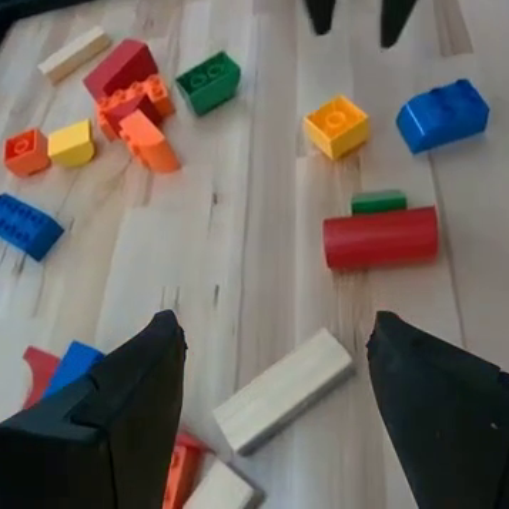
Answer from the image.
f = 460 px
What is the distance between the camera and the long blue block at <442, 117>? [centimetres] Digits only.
29.1
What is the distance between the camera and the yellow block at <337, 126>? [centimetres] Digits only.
31.1
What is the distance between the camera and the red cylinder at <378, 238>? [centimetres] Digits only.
25.5
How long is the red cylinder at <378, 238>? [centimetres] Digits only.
6.0
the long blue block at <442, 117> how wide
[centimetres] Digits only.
3.7
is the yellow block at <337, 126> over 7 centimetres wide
no
